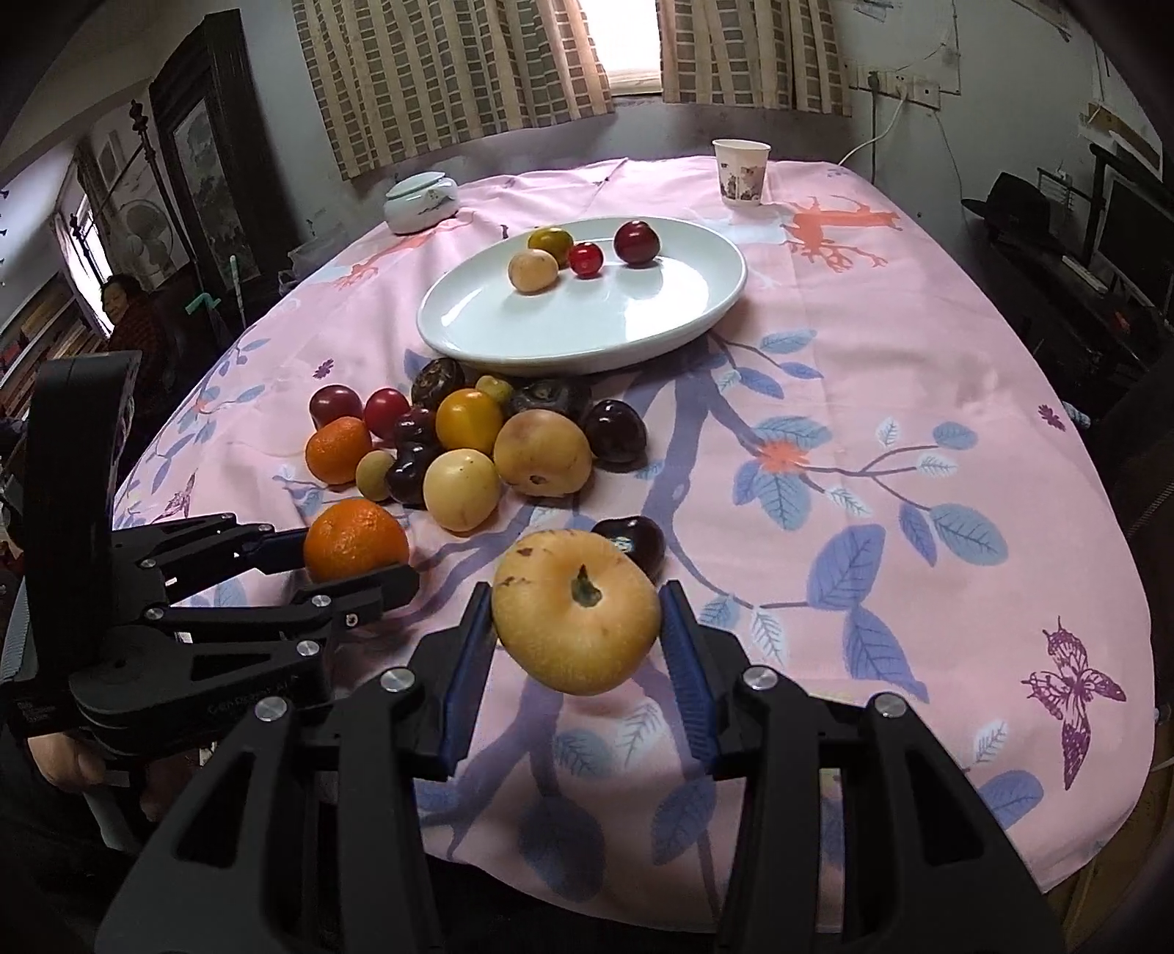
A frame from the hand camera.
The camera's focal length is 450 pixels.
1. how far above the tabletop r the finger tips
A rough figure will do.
The fingertips are 45 mm off the tabletop.
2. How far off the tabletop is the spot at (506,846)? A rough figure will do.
Relative to the tabletop, the height of the spot at (506,846) is 17 mm.
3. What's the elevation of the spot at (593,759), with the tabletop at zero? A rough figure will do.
Measured up from the tabletop, the spot at (593,759) is at 26 mm.
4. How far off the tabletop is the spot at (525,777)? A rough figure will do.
Relative to the tabletop, the height of the spot at (525,777) is 28 mm.
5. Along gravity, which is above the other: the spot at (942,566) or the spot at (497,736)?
The one that's higher is the spot at (497,736).
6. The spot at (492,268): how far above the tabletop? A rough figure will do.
Relative to the tabletop, the height of the spot at (492,268) is 16 mm.
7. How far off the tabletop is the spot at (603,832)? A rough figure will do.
Relative to the tabletop, the height of the spot at (603,832) is 16 mm.
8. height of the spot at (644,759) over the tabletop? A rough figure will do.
The spot at (644,759) is 26 mm above the tabletop.
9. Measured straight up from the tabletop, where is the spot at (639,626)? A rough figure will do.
The spot at (639,626) is 59 mm above the tabletop.
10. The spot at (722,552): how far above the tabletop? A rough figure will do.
Relative to the tabletop, the height of the spot at (722,552) is 0 mm.
